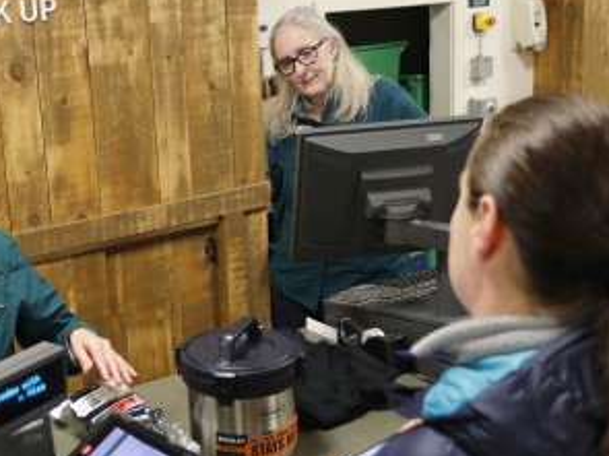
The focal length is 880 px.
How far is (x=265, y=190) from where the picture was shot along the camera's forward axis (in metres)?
3.47

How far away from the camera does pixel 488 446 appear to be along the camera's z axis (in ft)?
2.95

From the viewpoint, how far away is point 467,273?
1.04 meters

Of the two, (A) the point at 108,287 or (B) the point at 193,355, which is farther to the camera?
(A) the point at 108,287

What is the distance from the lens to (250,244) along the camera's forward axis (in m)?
3.51

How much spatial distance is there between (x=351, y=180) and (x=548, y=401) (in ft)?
3.72

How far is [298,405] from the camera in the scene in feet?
5.99

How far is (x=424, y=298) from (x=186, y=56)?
1.49 metres

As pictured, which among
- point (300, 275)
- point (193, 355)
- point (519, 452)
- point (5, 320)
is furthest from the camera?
point (300, 275)

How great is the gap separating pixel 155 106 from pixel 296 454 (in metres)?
1.73

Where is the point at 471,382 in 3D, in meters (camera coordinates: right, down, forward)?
(0.17, 0.16, 0.98)

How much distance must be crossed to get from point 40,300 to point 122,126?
1.14 m

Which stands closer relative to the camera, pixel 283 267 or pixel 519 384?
pixel 519 384

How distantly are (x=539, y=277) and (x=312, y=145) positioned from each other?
102 centimetres

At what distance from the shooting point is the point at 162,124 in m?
3.16

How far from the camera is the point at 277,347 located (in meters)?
1.65

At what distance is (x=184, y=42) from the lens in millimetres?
3161

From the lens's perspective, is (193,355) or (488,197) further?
(193,355)

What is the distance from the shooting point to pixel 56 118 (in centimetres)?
291

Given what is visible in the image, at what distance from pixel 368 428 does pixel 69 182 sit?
5.16ft

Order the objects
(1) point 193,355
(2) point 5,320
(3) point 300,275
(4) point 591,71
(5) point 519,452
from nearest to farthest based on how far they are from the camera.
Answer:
1. (5) point 519,452
2. (1) point 193,355
3. (2) point 5,320
4. (3) point 300,275
5. (4) point 591,71

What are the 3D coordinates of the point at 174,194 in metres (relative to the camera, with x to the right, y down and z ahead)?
(-0.49, -0.12, 3.24)

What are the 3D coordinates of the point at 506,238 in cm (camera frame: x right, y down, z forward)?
(21, 1, 99)
